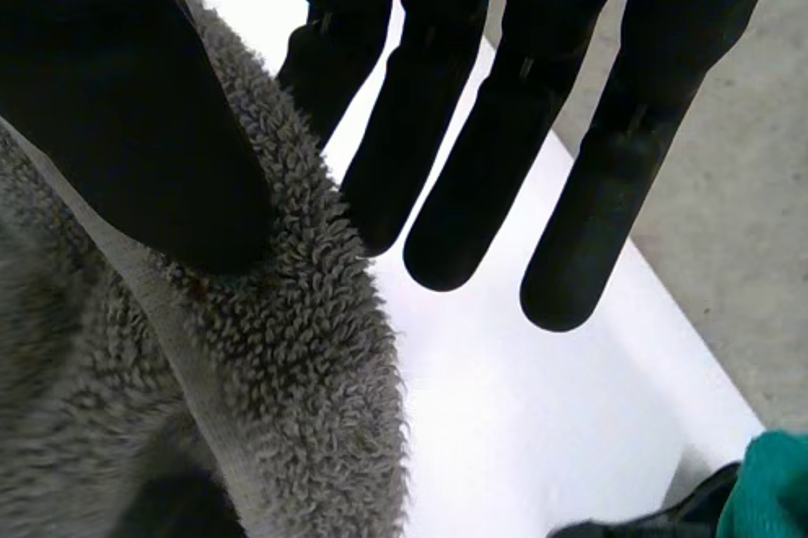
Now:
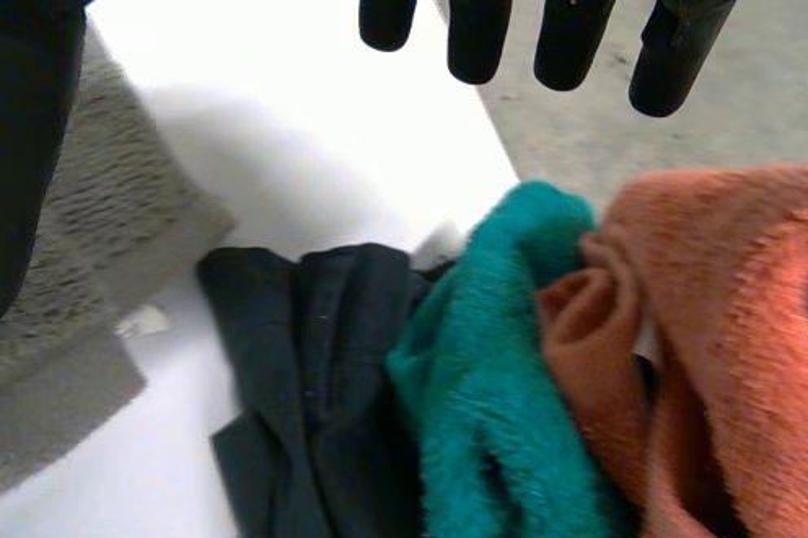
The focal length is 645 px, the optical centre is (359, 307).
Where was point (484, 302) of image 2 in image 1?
out of view
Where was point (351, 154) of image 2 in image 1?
[610, 413]
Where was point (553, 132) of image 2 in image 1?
[758, 337]
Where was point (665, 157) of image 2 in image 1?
out of view
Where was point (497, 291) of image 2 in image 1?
out of view
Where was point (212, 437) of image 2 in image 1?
out of view
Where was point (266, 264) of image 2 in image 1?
[594, 537]
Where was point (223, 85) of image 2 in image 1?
[528, 392]
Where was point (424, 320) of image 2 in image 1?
out of view
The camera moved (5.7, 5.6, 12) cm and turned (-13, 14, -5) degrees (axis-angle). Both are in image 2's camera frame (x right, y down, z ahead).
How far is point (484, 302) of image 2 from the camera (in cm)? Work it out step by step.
Match in image 1: out of view, so can't triangulate
Depth ≈ 18.1 cm
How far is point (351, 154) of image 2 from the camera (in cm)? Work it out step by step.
Match in image 1: (610, 413)
Lens distortion: small
With the camera's turn undone = (610, 413) rotated by (13, -14, 5) degrees = (436, 277)
Disparity in y = 277 − 154 = 123 px
Pixels from centre = 277 − 307 = -30 px
Depth = (focal length × move down − pixels from centre × move ahead) / disparity = (645 × 5.6 − (-30) × 12) / 123 = (3612 − (-360)) / 123 = 3972 / 123 = 32.3 cm
